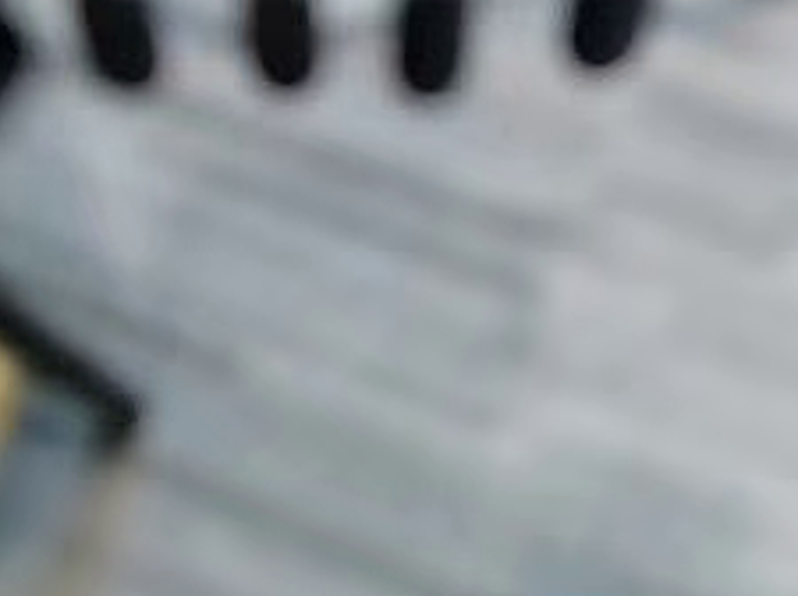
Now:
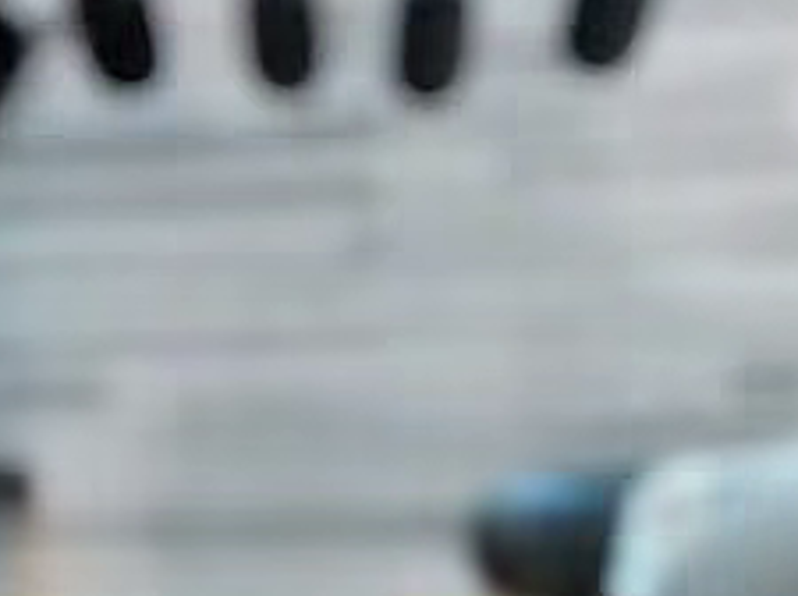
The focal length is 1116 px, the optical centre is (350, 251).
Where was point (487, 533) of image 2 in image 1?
out of view
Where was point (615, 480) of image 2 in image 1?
out of view
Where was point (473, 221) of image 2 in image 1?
[621, 360]
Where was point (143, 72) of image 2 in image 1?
on the gripper
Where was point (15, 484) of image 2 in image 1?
[131, 410]
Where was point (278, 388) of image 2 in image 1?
[387, 429]
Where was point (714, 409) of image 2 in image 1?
out of view
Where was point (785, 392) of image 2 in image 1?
out of view
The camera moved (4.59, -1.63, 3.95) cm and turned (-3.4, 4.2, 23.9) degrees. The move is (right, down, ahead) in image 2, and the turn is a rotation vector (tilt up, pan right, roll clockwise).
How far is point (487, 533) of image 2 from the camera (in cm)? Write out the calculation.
Same point in image 1: out of view, so can't triangulate
Estimated depth ≈ 55.5 cm
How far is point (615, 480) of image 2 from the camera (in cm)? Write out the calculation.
Same point in image 1: out of view, so can't triangulate
Estimated depth ≈ 55.5 cm
